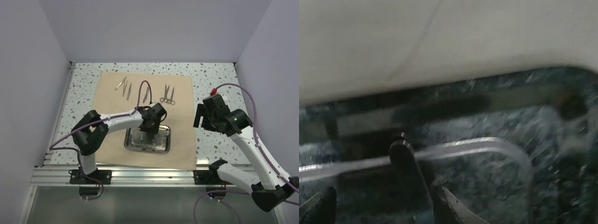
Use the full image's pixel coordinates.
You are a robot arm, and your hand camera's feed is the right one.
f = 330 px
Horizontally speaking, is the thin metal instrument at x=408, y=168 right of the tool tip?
Yes.
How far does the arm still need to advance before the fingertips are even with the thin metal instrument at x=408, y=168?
1.4 centimeters.
